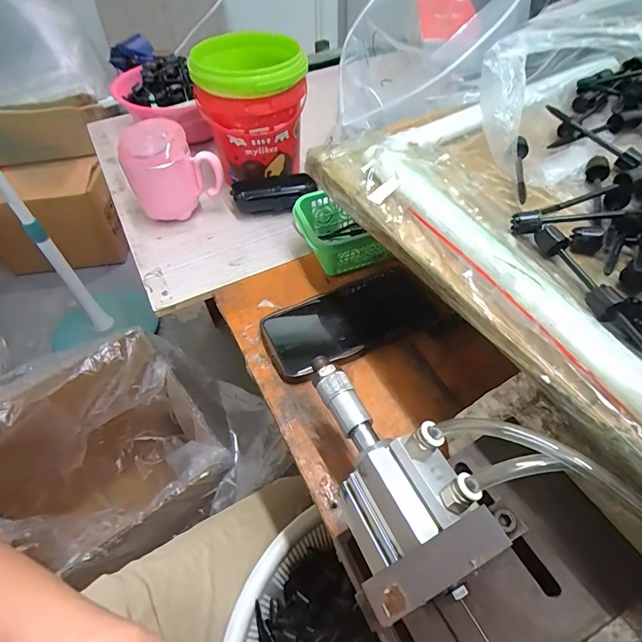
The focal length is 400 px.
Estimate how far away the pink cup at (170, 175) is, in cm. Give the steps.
Edge pixels: (121, 167), (222, 167)
Real size ~ 12.3 cm
Size in the image = 222 - 121 = 101 px
Distance from the camera = focal length * real size / size in the image = 400 * 12.3 / 101 = 48.7 cm
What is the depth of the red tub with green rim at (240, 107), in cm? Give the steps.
Edge pixels: (243, 31), (243, 180)
Real size ~ 19.3 cm
Size in the image = 180 - 31 = 149 px
Distance from the camera = focal length * real size / size in the image = 400 * 19.3 / 149 = 51.8 cm
